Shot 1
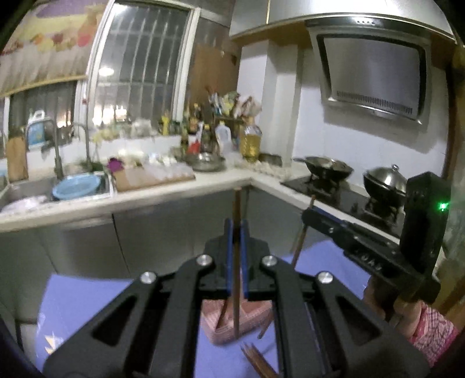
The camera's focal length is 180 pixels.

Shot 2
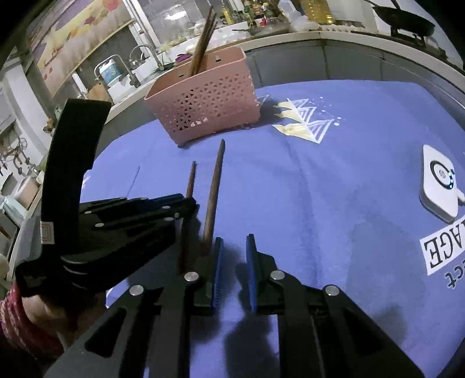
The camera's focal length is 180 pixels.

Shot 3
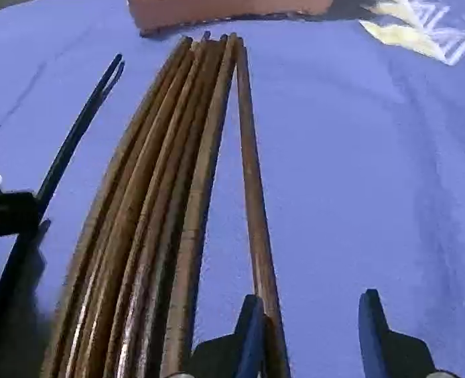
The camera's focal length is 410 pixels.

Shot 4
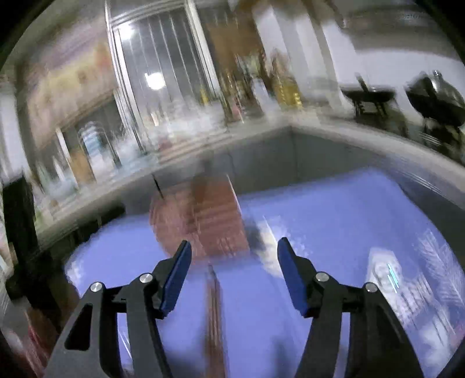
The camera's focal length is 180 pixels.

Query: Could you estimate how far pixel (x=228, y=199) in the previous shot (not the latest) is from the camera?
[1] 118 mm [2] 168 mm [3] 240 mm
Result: 2
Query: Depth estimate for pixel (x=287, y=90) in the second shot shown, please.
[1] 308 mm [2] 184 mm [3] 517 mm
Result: 1
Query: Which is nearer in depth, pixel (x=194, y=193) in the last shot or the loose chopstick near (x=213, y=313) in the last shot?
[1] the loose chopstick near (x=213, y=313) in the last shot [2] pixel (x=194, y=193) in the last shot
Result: 1
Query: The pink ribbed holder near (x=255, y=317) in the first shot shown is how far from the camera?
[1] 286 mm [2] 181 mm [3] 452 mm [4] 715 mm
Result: 1
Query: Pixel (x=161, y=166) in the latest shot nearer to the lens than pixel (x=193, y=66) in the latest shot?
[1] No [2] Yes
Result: 2
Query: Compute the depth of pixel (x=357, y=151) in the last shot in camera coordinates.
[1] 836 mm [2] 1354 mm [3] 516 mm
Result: 3
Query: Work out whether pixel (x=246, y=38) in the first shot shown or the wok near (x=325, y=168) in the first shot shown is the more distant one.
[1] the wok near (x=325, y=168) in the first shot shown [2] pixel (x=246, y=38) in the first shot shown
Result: 2
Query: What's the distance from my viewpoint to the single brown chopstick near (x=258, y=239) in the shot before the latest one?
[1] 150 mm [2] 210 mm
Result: 1
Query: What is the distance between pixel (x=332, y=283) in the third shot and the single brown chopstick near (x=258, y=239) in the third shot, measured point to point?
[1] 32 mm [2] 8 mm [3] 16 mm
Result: 1
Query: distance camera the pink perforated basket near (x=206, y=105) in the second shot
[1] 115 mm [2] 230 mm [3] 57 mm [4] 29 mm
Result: 2
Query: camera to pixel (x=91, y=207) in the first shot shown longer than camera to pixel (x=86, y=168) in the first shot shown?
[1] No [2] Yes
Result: 1
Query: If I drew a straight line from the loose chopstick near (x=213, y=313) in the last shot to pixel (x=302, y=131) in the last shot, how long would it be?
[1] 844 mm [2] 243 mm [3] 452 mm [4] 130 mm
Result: 1
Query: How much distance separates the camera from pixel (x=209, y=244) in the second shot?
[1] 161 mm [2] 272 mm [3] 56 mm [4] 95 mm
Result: 1
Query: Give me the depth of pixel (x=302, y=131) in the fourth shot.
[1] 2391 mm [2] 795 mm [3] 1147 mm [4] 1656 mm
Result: 2
